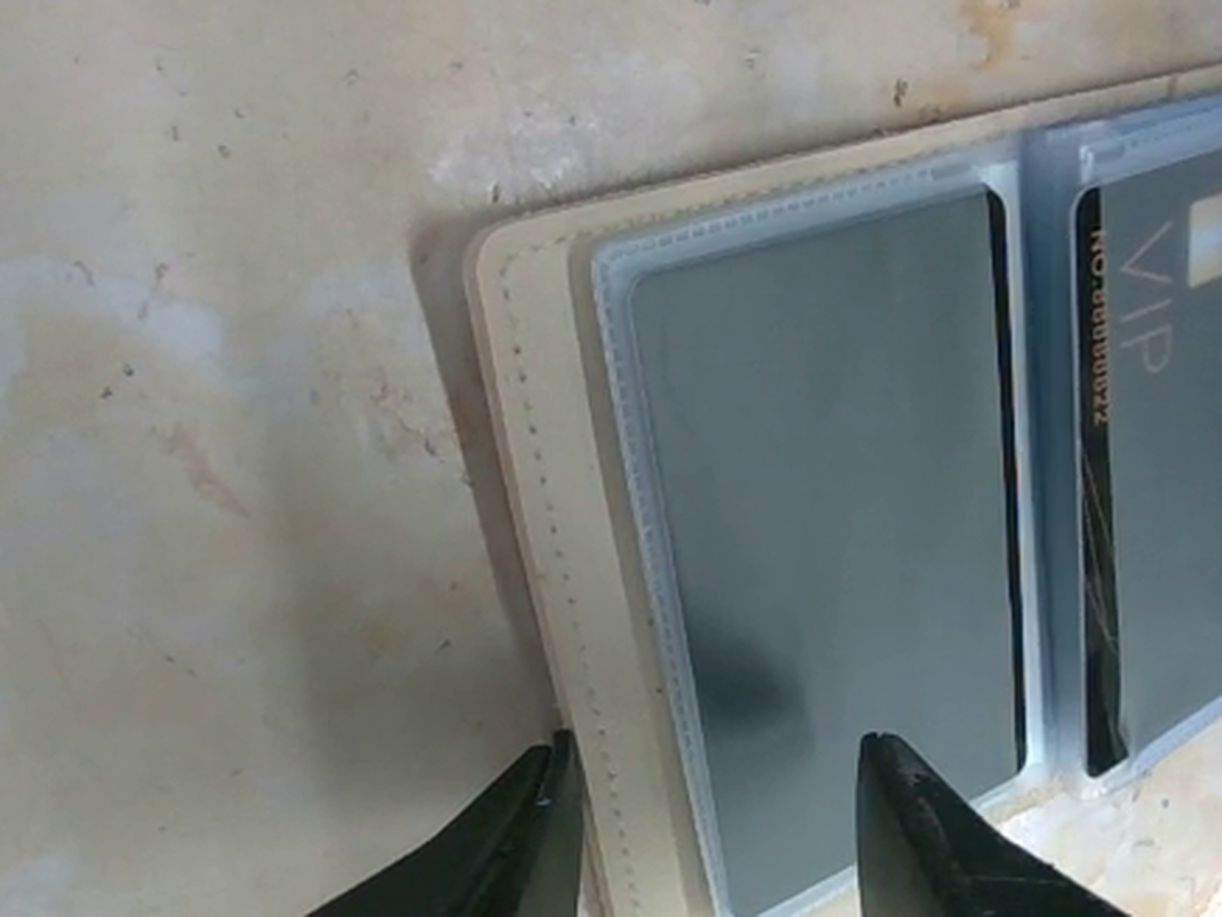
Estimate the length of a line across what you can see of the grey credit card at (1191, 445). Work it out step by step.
True size ≈ 8.5 cm
Opposite edges: (1180, 722), (1204, 156)
Size in pixels = √((1204 - 1180)² + (722 - 156)²) = 567 px
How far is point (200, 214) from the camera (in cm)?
11.7
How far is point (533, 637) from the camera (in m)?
0.147
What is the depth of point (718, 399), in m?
0.140
